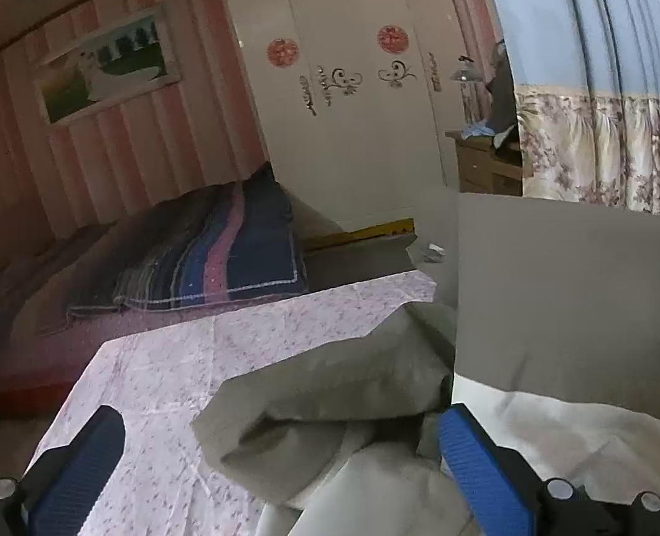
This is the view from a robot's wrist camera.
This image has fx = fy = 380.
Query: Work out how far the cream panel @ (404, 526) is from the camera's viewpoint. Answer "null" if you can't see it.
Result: It's about 0.5 feet away.
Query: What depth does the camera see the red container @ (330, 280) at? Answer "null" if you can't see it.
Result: null
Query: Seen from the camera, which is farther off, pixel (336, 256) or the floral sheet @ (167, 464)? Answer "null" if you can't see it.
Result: Pixel (336, 256), by depth.
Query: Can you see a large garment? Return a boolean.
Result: true
